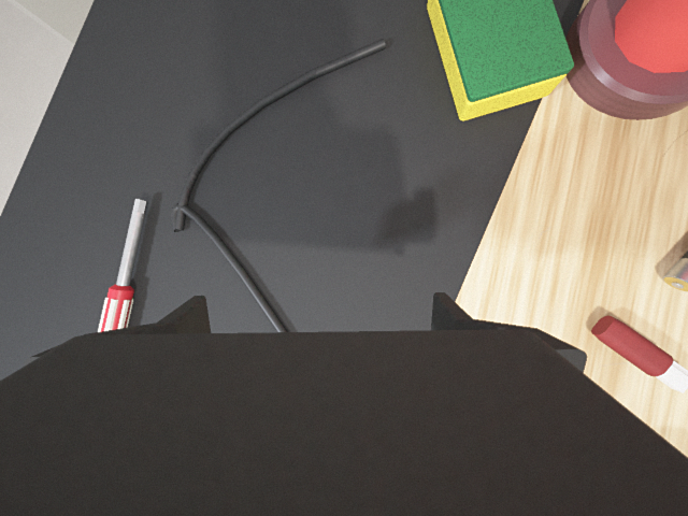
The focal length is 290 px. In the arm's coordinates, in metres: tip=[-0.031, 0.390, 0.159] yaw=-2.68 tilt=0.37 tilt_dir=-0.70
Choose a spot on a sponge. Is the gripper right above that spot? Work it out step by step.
Sponge: at (499, 52)
Going straight down, the gripper lands at: (344, 301)
Error right in the picture: about 0.098 m
Error up in the picture: about 0.149 m
Picture right, in the arm's axes = (cos(yaw), sin(yaw)) = (cos(-2.68), sin(-2.68)) = (-0.895, -0.445)
Picture up, in the arm's axes = (-sin(yaw), cos(yaw)) = (0.445, -0.895)
Move = error right * picture right + error up * picture up = 0.098 * (-0.895, -0.445) + 0.149 * (0.445, -0.895) = (-0.021, -0.177) m
Goal = tip + move = (-0.031, 0.390) + (-0.021, -0.177) = (-0.052, 0.213) m
Distance to move = sqrt((-0.021)^2 + (-0.177)^2) = 0.178 m
Lined up (within 0.02 m)? 0.178 >= 0.02, so no
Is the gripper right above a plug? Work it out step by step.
Plug: at (641, 352)
Going straight down, the gripper lands at: (344, 301)
Error right in the picture: about 0.172 m
Error up in the picture: about -0.027 m
Picture right, in the arm's axes = (cos(yaw), sin(yaw)) = (cos(-2.68), sin(-2.68)) = (-0.895, -0.445)
Picture up, in the arm's axes = (-sin(yaw), cos(yaw)) = (0.445, -0.895)
Move = error right * picture right + error up * picture up = 0.172 * (-0.895, -0.445) + (-0.027) * (0.445, -0.895) = (-0.166, -0.052) m
Goal = tip + move = (-0.031, 0.390) + (-0.166, -0.052) = (-0.197, 0.338) m
Distance to move = sqrt((-0.166)^2 + (-0.052)^2) = 0.174 m
Lined up (within 0.02 m)? 0.174 >= 0.02, so no
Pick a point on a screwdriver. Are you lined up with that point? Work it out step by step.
Screwdriver: at (123, 289)
Going straight down, the gripper lands at: (344, 301)
Error right in the picture: about -0.164 m
Error up in the picture: about 0.009 m
Picture right, in the arm's axes = (cos(yaw), sin(yaw)) = (cos(-2.68), sin(-2.68)) = (-0.895, -0.445)
Picture up, in the arm's axes = (-sin(yaw), cos(yaw)) = (0.445, -0.895)
Move = error right * picture right + error up * picture up = -0.164 * (-0.895, -0.445) + 0.009 * (0.445, -0.895) = (0.151, 0.065) m
Goal = tip + move = (-0.031, 0.390) + (0.151, 0.065) = (0.120, 0.455) m
Distance to move = sqrt(0.151^2 + 0.065^2) = 0.164 m
Lined up (within 0.02 m)? 0.164 >= 0.02, so no
